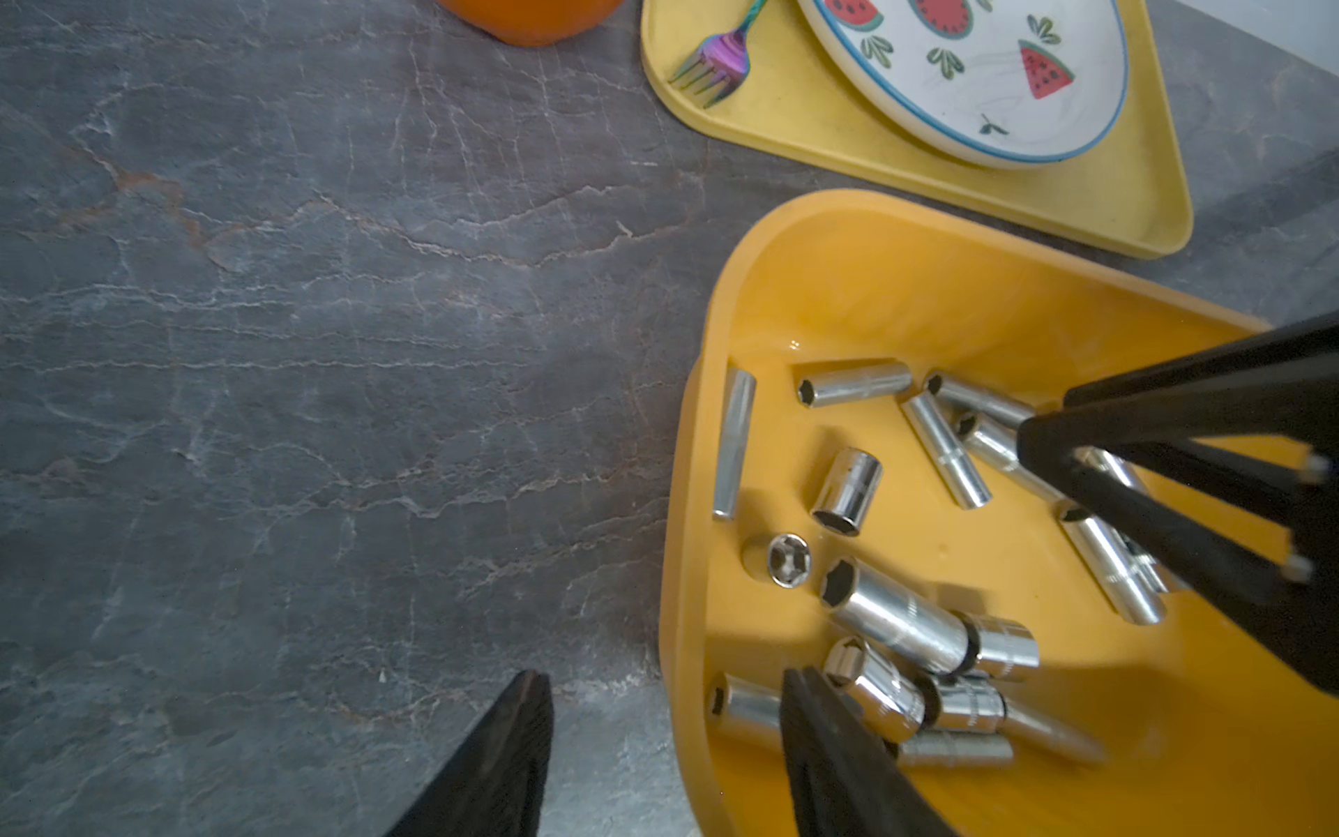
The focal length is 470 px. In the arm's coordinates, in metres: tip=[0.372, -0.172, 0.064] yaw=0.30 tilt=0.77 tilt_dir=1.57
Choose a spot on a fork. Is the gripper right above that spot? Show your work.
Fork: at (713, 56)
Where the gripper would land: (665, 689)
Offset right in the picture ≈ 0.036 m
Offset up in the picture ≈ 0.217 m
Picture right, in the arm's axes = (cos(yaw), sin(yaw)) = (cos(0.30), sin(0.30)) = (0.955, 0.296)
Picture up, in the arm's axes = (-sin(yaw), cos(yaw)) = (-0.296, 0.955)
Move = offset right × picture right + offset up × picture up = 0.036 × (0.955, 0.296) + 0.217 × (-0.296, 0.955) = (-0.030, 0.218) m
New position = tip + move = (0.372, -0.172) + (-0.030, 0.218) = (0.342, 0.046) m
Length of the move = √((-0.030)² + 0.218²) = 0.220 m
Lined up (within 0.02 m)? 0.220 ≥ 0.02, so no
